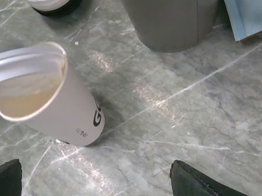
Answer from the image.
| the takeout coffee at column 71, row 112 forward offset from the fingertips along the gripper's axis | 9.2 cm |
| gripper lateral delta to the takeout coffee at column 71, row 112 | 2.8 cm to the left |
